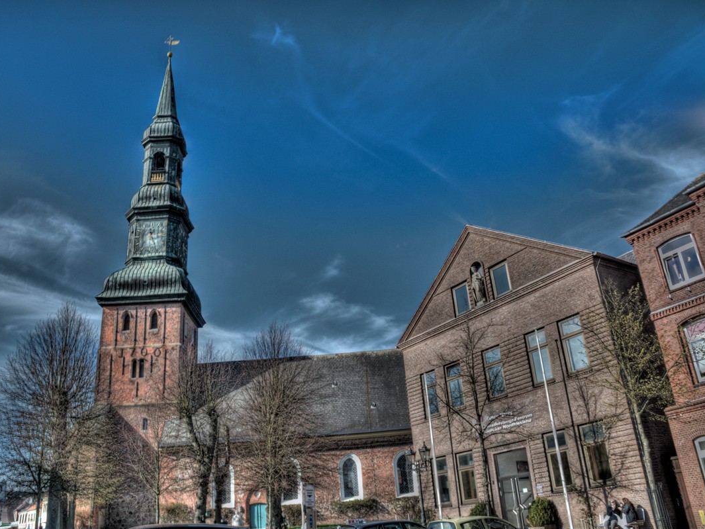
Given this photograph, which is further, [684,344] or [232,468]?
[232,468]

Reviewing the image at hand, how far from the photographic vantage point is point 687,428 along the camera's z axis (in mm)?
20023

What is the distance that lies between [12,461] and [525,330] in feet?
80.0

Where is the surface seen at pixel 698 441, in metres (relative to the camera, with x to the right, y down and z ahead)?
(10.84, 5.55, 19.75)

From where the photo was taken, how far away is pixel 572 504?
73.8 ft

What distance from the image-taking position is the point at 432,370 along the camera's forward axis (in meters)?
30.7

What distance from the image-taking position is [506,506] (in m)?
25.6

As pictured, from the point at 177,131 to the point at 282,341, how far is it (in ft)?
79.0

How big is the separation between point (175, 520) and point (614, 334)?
2994 cm

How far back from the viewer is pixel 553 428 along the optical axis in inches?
917

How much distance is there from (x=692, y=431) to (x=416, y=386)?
13980 mm

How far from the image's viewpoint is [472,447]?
27415mm

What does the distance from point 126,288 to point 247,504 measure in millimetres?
17965

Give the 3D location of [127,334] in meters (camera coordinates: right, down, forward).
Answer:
(-16.57, 5.12, 45.17)

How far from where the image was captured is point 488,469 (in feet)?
86.6

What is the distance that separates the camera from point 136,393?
143 feet

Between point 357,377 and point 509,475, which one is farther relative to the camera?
point 357,377

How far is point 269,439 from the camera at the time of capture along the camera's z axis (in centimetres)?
3252

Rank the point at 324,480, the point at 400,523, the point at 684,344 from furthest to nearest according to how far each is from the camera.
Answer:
the point at 324,480, the point at 684,344, the point at 400,523

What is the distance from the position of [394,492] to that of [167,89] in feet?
129

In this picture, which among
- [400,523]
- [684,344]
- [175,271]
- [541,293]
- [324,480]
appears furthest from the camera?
[175,271]

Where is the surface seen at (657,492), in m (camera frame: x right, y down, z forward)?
(9.69, 7.28, 20.00)

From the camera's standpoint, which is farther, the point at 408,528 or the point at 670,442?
the point at 670,442
